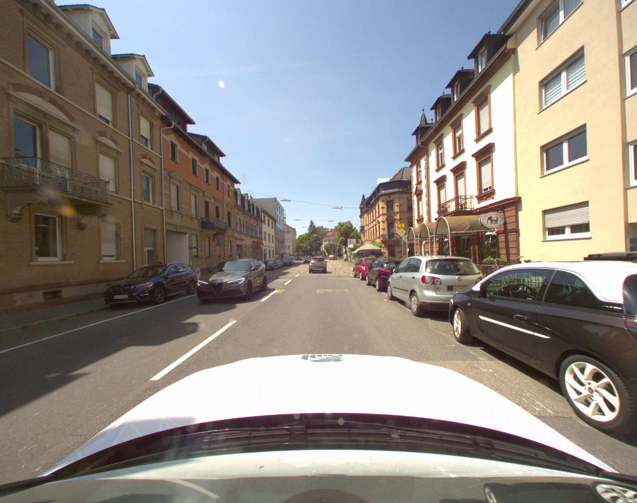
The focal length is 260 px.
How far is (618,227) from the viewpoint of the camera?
8.21 meters

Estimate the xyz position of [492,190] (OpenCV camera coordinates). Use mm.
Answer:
(9404, -3250, 13961)

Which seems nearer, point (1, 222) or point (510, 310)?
point (510, 310)

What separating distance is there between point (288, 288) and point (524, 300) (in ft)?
34.9

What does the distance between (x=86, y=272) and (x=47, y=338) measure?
6.79 m

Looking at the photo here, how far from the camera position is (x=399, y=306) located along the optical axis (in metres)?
7.79

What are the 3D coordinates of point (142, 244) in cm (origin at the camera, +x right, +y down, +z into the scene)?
(-994, -39, 1457)

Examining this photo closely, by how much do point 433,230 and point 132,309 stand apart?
1616 cm

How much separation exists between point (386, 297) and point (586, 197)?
7.89 meters

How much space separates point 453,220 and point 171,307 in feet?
45.8

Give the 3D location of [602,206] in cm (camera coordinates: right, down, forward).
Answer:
(954, -148, 867)

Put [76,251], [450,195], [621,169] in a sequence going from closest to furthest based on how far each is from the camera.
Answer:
[621,169] → [76,251] → [450,195]

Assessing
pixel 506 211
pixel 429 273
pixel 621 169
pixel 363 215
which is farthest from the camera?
pixel 363 215

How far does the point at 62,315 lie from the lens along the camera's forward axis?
27.3ft

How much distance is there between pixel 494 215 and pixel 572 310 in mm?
12481

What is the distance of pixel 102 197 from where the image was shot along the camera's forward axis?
11.0m

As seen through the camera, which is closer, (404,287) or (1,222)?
(404,287)

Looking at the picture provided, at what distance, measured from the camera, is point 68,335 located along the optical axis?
588 centimetres

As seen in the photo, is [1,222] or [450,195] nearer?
[1,222]

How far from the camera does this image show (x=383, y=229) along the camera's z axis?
133 ft

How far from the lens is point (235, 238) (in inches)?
1208

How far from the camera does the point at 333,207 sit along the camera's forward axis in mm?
32873

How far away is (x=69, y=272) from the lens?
10397mm
